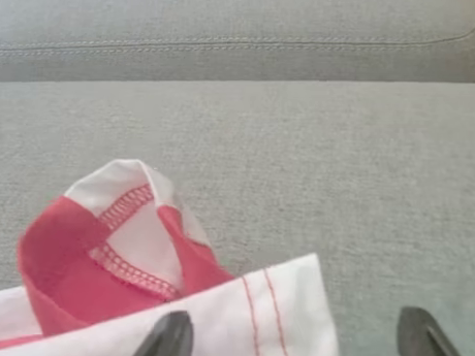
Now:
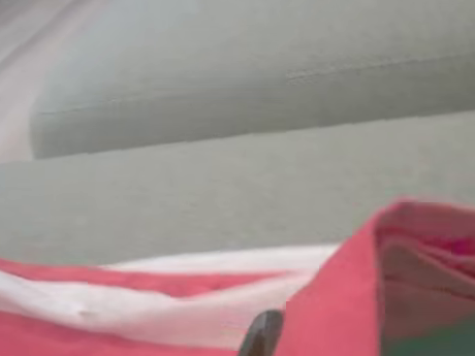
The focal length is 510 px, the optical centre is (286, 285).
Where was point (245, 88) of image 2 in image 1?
[188, 46]
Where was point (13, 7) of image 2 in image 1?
out of view
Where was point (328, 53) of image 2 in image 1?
[273, 23]
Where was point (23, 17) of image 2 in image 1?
out of view
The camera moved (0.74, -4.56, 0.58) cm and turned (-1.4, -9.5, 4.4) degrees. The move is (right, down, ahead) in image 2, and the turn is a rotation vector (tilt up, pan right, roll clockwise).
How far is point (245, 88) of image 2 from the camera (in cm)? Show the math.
Same point in image 1: (188, 46)
Lens distortion: small
Without the rotation = (188, 46) rotated by (1.4, 9.5, -4.4) degrees = (255, 41)
Shift in y = 41 - 88 = -47 px
Pixels from centre = 41 - 285 = -244 px
Depth = (focal length · move down - pixels from centre · move ahead) / shift = (510 · (-4.56) - (-244) · 0.58) / (-47) = (-2325.6 - (-141.52)) / (-47) = -2184.08 / (-47) = 46.5 cm
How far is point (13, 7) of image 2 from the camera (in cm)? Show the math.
Same point in image 1: out of view, so can't triangulate
Estimated depth ≈ 231.9 cm
